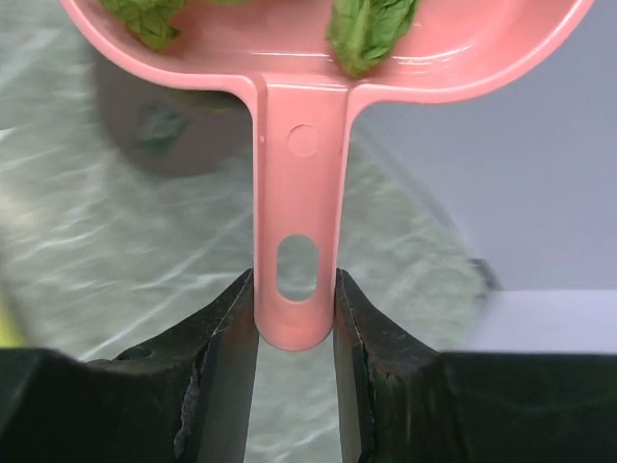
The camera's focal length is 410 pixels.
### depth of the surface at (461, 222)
61.7 centimetres

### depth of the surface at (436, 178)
57.6 centimetres

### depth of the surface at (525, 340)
58.4 centimetres

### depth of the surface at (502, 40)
11.5 centimetres

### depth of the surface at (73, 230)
38.5 centimetres

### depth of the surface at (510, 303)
64.9 centimetres

